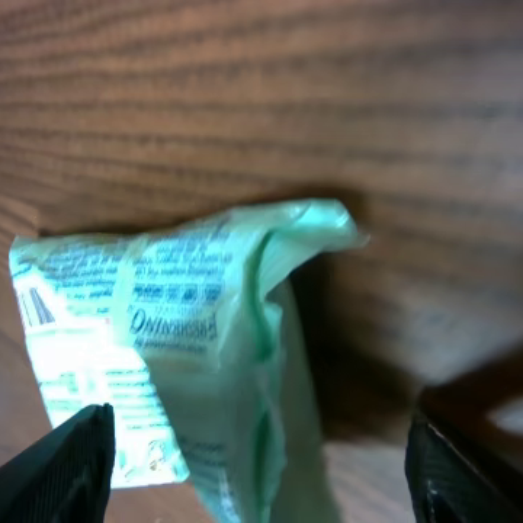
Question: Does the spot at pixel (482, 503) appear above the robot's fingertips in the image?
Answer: no

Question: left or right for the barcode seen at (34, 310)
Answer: left

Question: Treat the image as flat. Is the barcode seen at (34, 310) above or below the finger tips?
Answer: above

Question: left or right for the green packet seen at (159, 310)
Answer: left

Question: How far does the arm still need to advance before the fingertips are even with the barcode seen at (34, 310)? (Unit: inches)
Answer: approx. 1.2 in

